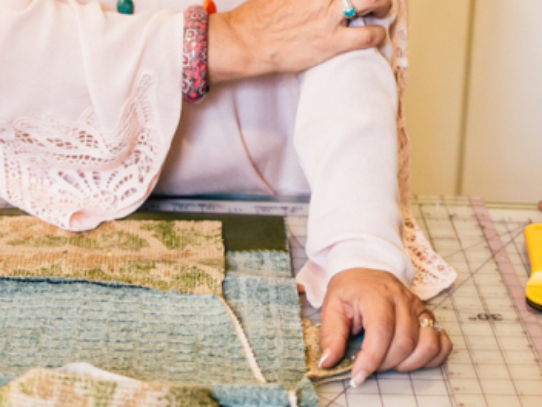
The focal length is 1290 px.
Please verify whether the lens is less than 2 meters from the beaded bracelet at x=194, y=54.
Answer:
Yes.
Please verify whether the lens is less than 0.5 meters from point x=237, y=184.
Answer:
No.
Please verify whether the lens is less than 2 meters from point x=325, y=347.
Answer:
Yes.
Please verify whether the lens is less than 0.4 meters from point x=508, y=406.
Answer:
No.
how far away is the beaded bracelet at x=194, y=54 from point x=325, y=347
(in m)
Answer:
0.244 meters.
What is the depth value of point x=3, y=293? (in m)
Answer:
0.908 meters.
